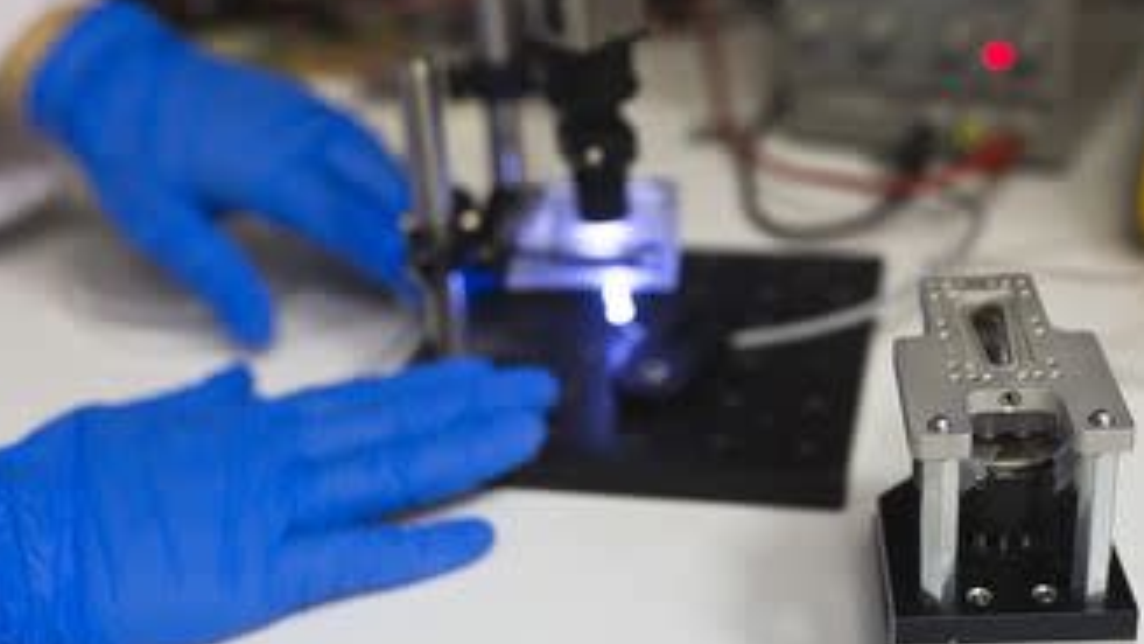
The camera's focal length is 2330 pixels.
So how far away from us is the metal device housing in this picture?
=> Approx. 64.9 centimetres
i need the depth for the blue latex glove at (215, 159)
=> Approx. 88.3 centimetres
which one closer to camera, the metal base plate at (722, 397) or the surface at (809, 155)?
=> The metal base plate at (722, 397)
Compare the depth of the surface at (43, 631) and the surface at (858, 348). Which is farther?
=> The surface at (858, 348)
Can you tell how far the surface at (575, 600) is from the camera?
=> Approx. 70.5 centimetres
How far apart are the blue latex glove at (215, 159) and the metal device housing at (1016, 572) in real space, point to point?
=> Approx. 38.3 centimetres
